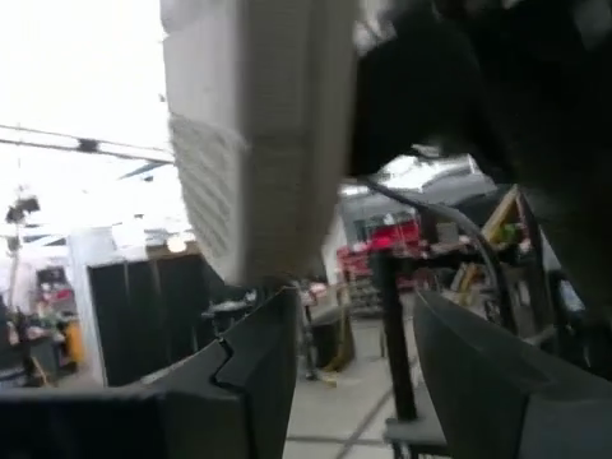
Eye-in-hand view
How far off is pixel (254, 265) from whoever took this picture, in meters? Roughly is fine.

0.09 meters

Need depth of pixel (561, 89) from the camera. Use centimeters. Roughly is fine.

11 centimeters

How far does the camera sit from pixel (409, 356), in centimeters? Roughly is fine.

98 centimeters

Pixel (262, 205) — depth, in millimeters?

80 millimeters

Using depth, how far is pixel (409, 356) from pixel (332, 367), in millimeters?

3687 millimeters

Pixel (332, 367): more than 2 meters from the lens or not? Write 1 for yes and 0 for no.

1

